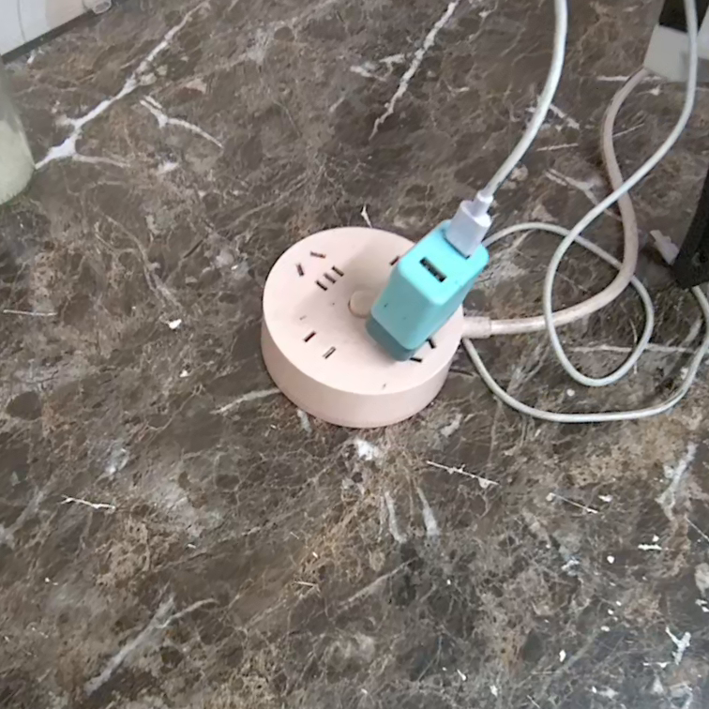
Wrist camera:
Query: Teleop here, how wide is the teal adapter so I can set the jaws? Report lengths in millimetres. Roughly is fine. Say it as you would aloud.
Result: Thirty millimetres.
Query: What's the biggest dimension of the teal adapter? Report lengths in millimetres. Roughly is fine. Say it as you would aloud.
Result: Fifty-one millimetres.
